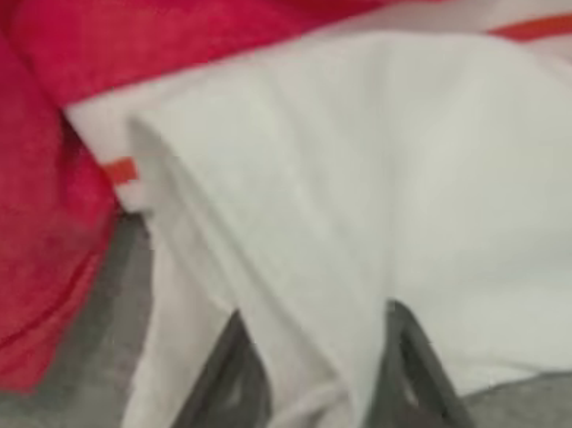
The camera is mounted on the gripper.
<question>distance from camera to pixel (34,371)?
[a] 8.5 cm
[b] 12.1 cm</question>
<answer>a</answer>
<question>How far into the scene is pixel (130,346), counting from the camera?
[a] 18.0 cm
[b] 10.0 cm</question>
<answer>b</answer>
<question>Please tell me the depth of pixel (106,417) as seen from the camera.
[a] 9.2 cm
[b] 16.6 cm
[c] 30.0 cm</question>
<answer>a</answer>
